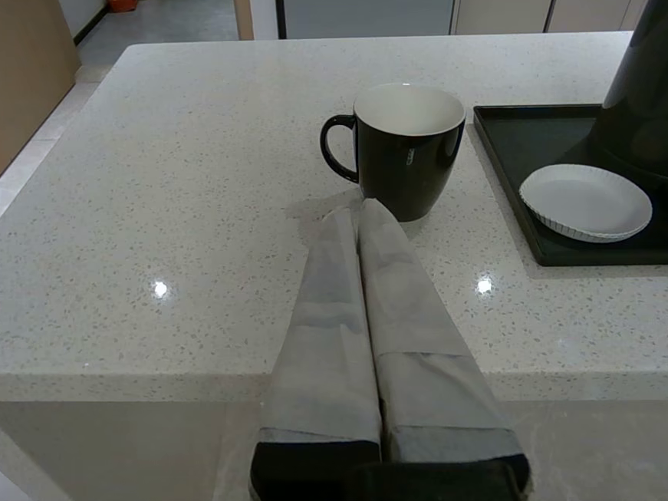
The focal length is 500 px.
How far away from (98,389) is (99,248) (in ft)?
0.45

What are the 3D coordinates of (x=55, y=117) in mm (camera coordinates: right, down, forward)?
(-1463, -705, 2566)

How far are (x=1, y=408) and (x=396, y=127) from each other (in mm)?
407

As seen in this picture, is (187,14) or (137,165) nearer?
(137,165)

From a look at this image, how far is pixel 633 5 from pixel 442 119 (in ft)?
6.34

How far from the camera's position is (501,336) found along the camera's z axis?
1.213ft

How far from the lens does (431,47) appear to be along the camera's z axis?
763mm

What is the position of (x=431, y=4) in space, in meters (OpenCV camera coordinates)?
(0.372, -0.935, 1.908)

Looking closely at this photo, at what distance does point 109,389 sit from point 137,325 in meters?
0.05

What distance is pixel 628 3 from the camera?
1.88 meters

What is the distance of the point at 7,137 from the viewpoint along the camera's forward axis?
7.130 ft

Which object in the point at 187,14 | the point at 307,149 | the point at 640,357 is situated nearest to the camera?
the point at 640,357

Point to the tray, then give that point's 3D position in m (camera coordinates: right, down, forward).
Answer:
(508, 191), at (0.168, -0.057, 0.484)

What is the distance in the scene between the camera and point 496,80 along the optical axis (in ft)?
2.21

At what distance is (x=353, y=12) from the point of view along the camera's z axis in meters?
1.95

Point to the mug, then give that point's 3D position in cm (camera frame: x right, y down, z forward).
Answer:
(408, 149), at (5.9, -7.9, 39.2)

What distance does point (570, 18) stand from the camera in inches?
75.72

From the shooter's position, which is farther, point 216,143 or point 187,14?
point 187,14

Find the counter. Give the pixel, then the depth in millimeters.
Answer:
[185, 199], 488 millimeters

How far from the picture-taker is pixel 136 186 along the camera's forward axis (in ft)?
1.65
